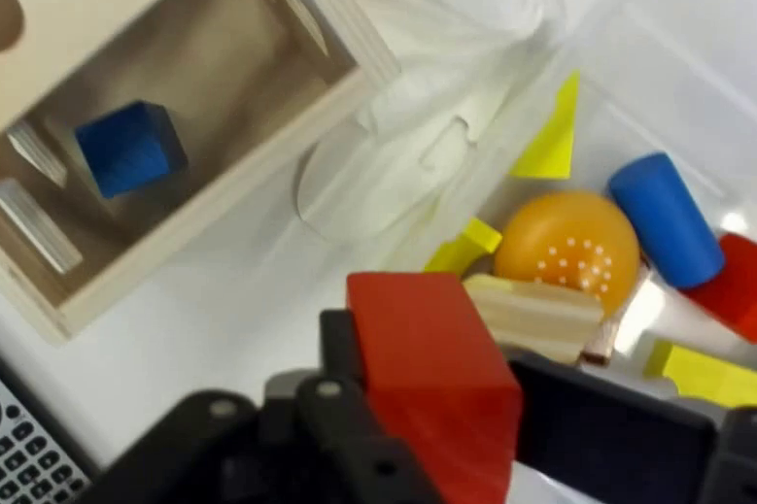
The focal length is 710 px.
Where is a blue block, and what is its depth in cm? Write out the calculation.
Position in the image: (124, 153)
Edge pixels: (114, 111), (148, 185)
Apparent size = √((148 - 114)² + (185 - 111)²) = 81 px
Physical size ≈ 3.1 cm
Depth = focal length · physical size / apparent size = 710 · 3.1 / 81 = 27.2 cm
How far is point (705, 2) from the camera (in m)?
0.322
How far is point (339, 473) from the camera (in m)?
0.099
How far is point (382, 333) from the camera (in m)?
0.151
